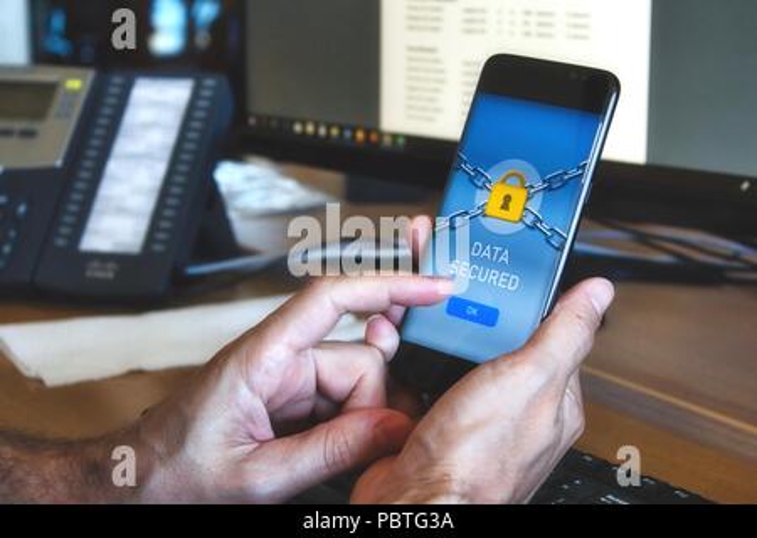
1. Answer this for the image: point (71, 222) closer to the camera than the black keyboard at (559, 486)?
no
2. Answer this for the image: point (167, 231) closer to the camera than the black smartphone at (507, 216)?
no
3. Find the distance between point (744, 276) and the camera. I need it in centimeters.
The depth is 100.6 cm.
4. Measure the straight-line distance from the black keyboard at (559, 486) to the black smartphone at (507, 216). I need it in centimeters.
About 11.8 cm.
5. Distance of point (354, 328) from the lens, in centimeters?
Close to 94.5 cm.
